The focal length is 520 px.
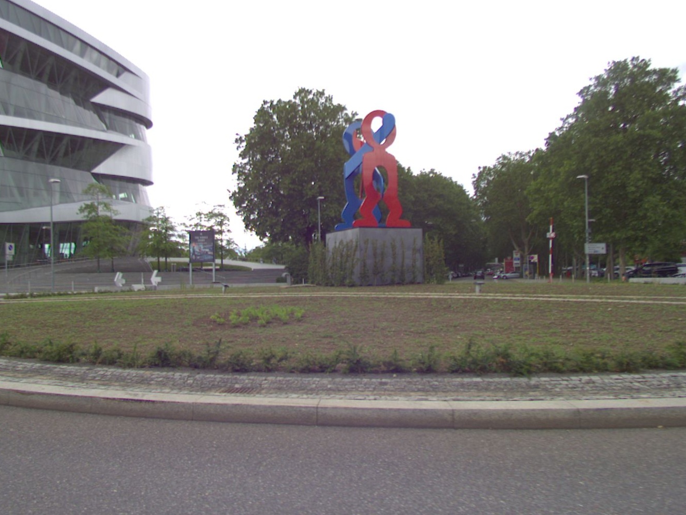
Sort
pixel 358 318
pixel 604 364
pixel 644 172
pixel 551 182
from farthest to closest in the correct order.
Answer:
1. pixel 551 182
2. pixel 644 172
3. pixel 358 318
4. pixel 604 364

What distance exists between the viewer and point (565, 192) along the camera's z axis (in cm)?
5393

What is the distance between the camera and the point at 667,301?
13.1 metres

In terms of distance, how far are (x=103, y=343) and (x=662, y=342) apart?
28.4 ft

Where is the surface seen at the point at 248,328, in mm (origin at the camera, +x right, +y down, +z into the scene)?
(-1810, 1315, 9721)

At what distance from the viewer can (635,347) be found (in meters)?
6.53

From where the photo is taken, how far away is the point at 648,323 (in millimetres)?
9377

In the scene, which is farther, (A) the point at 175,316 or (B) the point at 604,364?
(A) the point at 175,316

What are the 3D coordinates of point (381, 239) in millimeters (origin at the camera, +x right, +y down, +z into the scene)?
(1511, -722, 21497)

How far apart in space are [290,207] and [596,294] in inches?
1811

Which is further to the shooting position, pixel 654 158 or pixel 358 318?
pixel 654 158

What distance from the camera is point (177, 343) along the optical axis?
8.43m

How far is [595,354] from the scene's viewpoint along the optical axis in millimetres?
6307

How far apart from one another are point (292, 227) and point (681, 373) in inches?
2164

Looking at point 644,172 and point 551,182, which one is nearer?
point 644,172

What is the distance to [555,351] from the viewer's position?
642 cm

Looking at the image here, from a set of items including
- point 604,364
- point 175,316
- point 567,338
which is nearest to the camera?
point 604,364

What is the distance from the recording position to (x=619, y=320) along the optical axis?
9894 mm

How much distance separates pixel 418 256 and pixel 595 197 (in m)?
38.0

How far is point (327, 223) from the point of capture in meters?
59.1

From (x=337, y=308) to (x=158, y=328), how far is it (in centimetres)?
417

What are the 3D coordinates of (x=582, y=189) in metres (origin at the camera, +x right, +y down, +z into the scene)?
(23.14, -6.40, 53.29)

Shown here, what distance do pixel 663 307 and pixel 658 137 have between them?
44711 millimetres
